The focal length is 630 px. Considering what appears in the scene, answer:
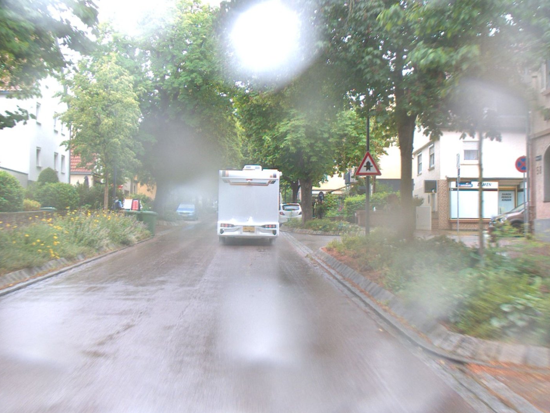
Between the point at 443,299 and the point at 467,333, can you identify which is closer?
the point at 467,333

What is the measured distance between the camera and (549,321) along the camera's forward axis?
6242 millimetres

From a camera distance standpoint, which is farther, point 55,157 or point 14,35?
point 55,157

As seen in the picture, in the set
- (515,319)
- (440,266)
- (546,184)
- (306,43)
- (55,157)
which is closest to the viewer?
(515,319)

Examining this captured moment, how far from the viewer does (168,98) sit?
39.0 meters

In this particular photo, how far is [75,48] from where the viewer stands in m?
11.3

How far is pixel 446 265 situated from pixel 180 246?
1356 cm

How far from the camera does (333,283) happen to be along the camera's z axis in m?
12.3

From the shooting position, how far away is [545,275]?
7277 millimetres

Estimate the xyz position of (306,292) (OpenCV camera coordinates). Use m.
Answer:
(0.54, 1.42, 11.00)

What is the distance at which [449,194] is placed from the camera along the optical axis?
3504 cm

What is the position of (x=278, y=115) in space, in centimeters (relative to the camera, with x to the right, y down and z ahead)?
(16, -448, 3257)

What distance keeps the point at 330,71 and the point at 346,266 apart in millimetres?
4288

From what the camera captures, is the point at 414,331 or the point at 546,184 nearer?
the point at 414,331

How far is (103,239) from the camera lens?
18.6 meters

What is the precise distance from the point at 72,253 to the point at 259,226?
27.5 feet

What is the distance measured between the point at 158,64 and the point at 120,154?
1452 centimetres

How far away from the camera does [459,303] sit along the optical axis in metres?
7.25

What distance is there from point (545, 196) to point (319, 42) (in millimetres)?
12869

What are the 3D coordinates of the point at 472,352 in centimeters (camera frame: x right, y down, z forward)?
(201, 142, 647)

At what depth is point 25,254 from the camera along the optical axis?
13409 mm

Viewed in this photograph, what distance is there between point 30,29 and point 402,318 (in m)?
7.64

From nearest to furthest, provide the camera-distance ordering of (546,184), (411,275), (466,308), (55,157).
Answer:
(466,308)
(411,275)
(546,184)
(55,157)
